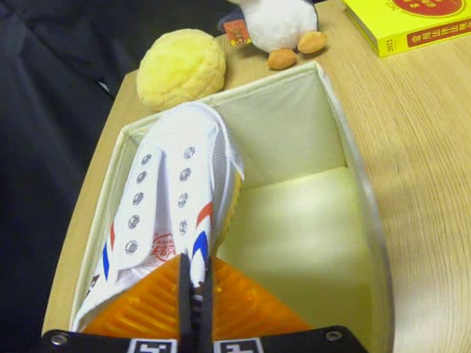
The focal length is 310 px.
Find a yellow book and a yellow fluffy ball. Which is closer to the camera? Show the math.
Yellow book: at (421, 11), depth ≈ 35.4 cm
Yellow fluffy ball: at (181, 67), depth ≈ 46.9 cm
Comparison: 35.4 < 46.9
Closer to the camera: yellow book
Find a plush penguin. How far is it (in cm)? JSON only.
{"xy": [270, 9], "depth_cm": 44.0}
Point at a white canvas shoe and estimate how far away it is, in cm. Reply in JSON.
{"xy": [167, 197], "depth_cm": 16.4}
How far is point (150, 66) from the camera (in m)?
0.49
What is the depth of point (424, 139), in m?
0.28
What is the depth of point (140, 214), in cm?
15.6
